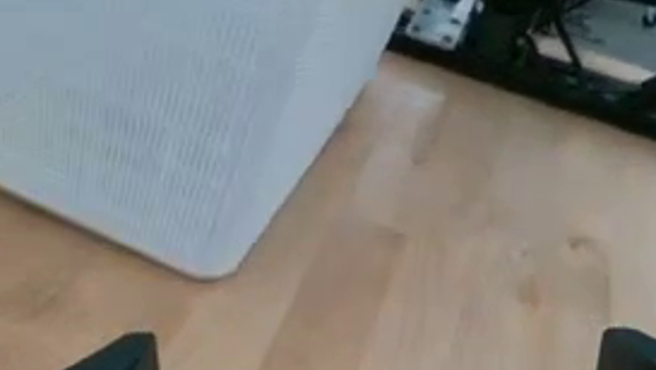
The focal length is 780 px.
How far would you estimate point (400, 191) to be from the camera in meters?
0.57

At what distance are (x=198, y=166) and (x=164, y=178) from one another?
0.075 ft

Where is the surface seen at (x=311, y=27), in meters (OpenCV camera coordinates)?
(-0.008, -0.068, 0.342)

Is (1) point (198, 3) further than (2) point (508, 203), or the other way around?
(2) point (508, 203)

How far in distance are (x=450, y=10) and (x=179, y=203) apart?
19.34 inches

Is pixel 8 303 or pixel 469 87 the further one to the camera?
pixel 469 87

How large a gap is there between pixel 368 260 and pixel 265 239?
6.7cm

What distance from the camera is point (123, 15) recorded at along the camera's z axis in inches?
13.75

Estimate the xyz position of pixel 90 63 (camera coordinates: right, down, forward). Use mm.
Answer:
(-114, -58, 370)

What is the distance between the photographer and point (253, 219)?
42.5 cm

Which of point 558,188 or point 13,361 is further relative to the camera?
point 558,188

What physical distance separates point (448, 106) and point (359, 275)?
0.27 m

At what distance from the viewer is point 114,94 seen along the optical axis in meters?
0.38

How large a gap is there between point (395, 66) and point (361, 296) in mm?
330

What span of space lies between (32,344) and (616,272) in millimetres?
387

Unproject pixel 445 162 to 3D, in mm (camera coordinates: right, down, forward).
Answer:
(92, -17, 617)

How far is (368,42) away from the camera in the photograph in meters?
0.55

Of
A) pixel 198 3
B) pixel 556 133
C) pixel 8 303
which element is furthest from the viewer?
pixel 556 133

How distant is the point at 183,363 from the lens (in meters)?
0.39

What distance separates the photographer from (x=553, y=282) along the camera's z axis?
52.1 cm

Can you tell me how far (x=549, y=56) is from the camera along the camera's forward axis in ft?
2.56

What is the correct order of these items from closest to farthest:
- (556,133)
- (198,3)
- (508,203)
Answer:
1. (198,3)
2. (508,203)
3. (556,133)

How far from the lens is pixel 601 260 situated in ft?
1.82
